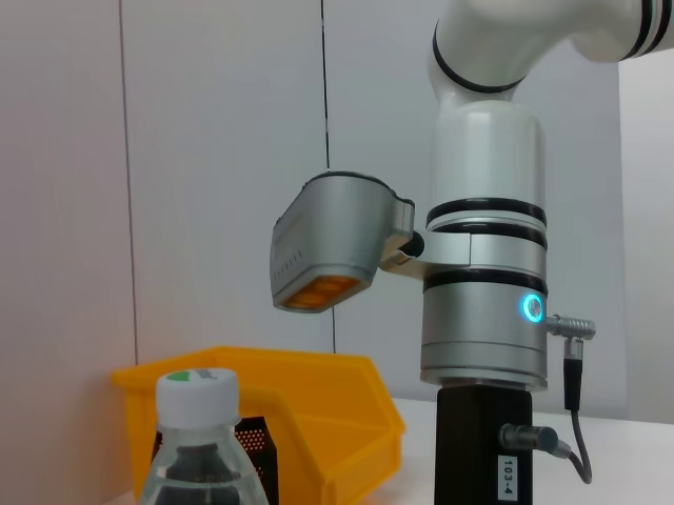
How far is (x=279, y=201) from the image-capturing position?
85.6 cm

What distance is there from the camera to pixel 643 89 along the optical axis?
220.9cm

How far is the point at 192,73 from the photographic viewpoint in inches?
27.73

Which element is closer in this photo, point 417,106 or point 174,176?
point 174,176

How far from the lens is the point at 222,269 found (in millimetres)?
742

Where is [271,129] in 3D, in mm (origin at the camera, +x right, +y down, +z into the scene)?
(-77, -166, 842)

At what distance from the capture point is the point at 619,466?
0.625 m

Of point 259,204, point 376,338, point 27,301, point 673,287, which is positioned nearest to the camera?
point 27,301

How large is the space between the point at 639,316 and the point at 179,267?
1.978 metres

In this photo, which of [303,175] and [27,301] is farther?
[303,175]

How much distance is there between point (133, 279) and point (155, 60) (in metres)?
0.224

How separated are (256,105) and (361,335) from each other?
368 mm

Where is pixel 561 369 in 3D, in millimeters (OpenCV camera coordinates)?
(301, 148, 839)

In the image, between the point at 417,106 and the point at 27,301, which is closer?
the point at 27,301

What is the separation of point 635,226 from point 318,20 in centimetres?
167.5

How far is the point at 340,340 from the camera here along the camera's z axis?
3.189 ft

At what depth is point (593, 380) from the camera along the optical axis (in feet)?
2.704

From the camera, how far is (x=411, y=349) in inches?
36.38

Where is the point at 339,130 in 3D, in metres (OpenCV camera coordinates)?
(0.014, -0.188, 0.962)

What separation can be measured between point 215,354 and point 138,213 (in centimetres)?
16.3

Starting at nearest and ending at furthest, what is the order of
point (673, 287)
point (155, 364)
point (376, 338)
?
point (155, 364) < point (376, 338) < point (673, 287)

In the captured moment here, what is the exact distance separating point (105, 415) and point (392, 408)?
0.258 metres

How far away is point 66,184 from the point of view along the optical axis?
551 mm
